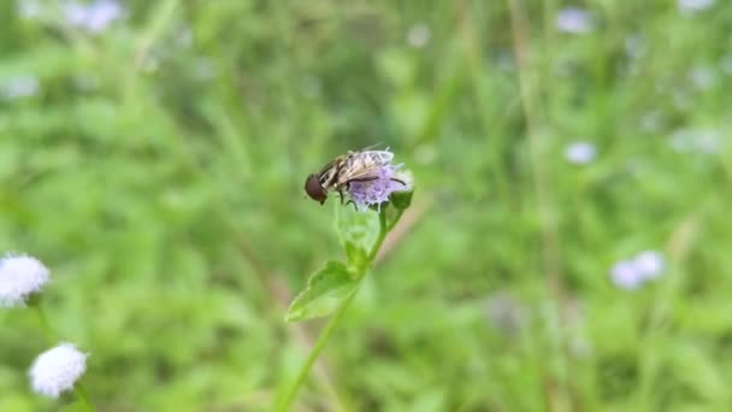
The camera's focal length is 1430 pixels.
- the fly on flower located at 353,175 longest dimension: 1.0 cm.
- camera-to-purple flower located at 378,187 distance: 15.4 cm.
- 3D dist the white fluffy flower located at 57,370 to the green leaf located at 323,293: 3.3 cm.
